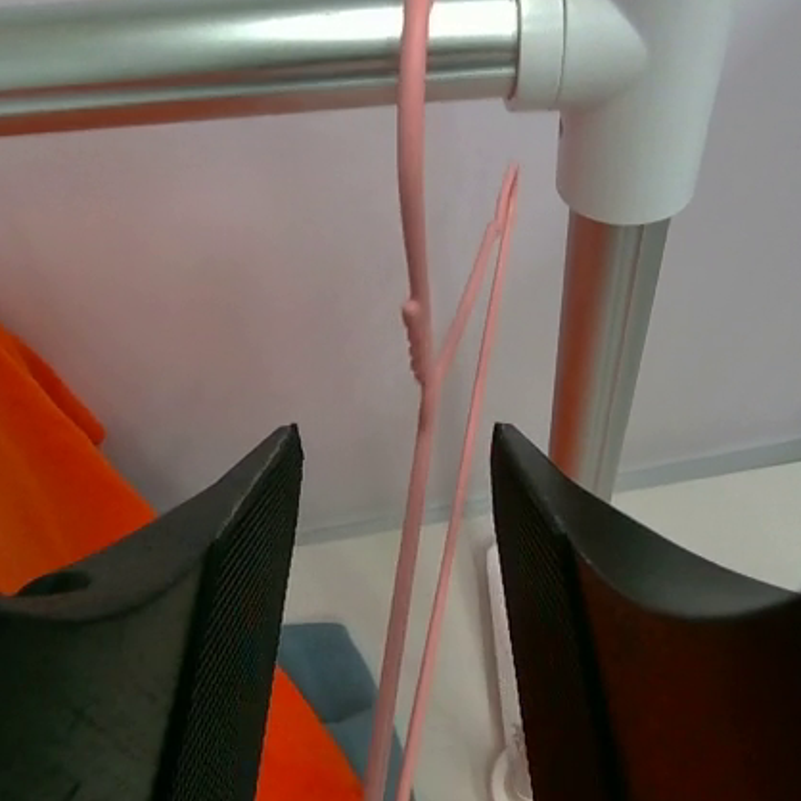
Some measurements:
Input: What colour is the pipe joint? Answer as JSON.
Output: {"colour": "white"}
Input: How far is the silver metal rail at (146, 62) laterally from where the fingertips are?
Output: 1.5 inches left
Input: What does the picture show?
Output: Two dark gripper fingers point towards a pink plastic-looking hanger or strand hanging in front of a metal pipe frame, with orange fabric on the left.
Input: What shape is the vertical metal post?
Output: A long, straight cylinder
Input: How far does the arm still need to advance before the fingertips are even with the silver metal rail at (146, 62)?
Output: 1.1 inches
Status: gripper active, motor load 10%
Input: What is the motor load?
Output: 10%
